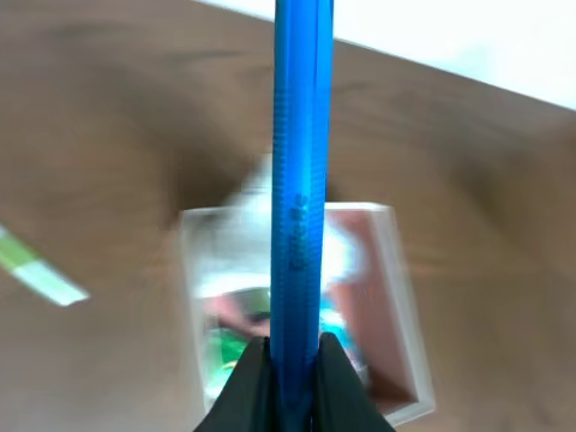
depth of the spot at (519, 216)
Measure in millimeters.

653 mm.

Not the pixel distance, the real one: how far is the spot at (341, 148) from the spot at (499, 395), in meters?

0.389 m.

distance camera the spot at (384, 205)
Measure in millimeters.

522 mm.

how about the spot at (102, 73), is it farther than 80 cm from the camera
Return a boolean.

False

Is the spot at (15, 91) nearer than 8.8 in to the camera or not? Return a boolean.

False

